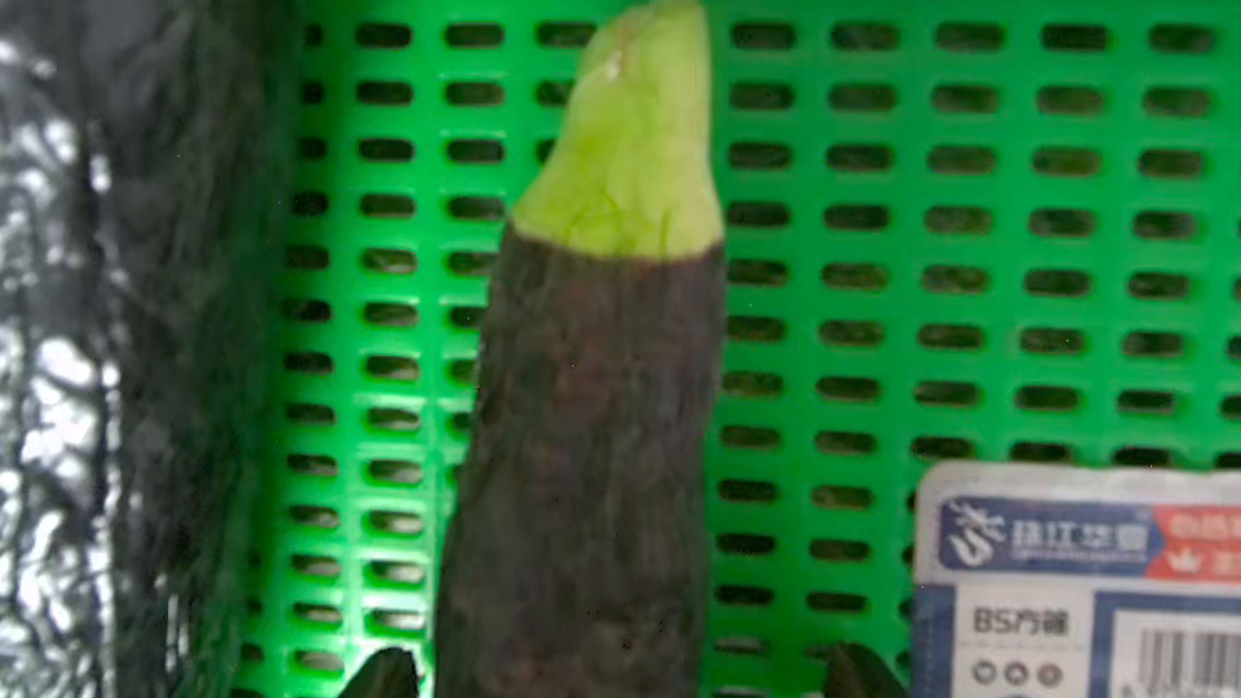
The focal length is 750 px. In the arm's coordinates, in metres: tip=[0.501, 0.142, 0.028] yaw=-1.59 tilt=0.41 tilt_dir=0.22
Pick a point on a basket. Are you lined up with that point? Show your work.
Basket: pixel (1059, 261)
Going straight down, the gripper lands at: (617, 681)
Gap right in the picture ≈ 0.052 m
Gap up in the picture ≈ 0.050 m
Picture right, in the arm's axes = (cos(yaw), sin(yaw)) = (cos(-1.59), sin(-1.59)) = (-0.019, -1.000)
Picture up, in the arm's axes = (-sin(yaw), cos(yaw)) = (1.000, -0.019)
Move = gap right × picture right + gap up × picture up = 0.052 × (-0.019, -1.000) + 0.050 × (1.000, -0.019) = (0.049, -0.053) m
New position = tip + move = (0.501, 0.142) + (0.049, -0.053) = (0.550, 0.089) m
Length of the move = √(0.049² + (-0.053)²) = 0.072 m
Lined up (within 0.02 m)? 0.072 ≥ 0.02, so no
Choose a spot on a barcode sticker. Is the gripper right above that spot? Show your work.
Barcode sticker: pixel (1153, 611)
Going straight down, the gripper lands at: (617, 681)
Gap right in the picture ≈ 0.066 m
Gap up in the picture ≈ 0.010 m
Picture right, in the arm's axes = (cos(yaw), sin(yaw)) = (cos(-1.59), sin(-1.59)) = (-0.019, -1.000)
Picture up, in the arm's axes = (-sin(yaw), cos(yaw)) = (1.000, -0.019)
Move = gap right × picture right + gap up × picture up = 0.066 × (-0.019, -1.000) + 0.010 × (1.000, -0.019) = (0.009, -0.066) m
New position = tip + move = (0.501, 0.142) + (0.009, -0.066) = (0.510, 0.076) m
Length of the move = √(0.009² + (-0.066)²) = 0.067 m
Lined up (within 0.02 m)? 0.067 ≥ 0.02, so no
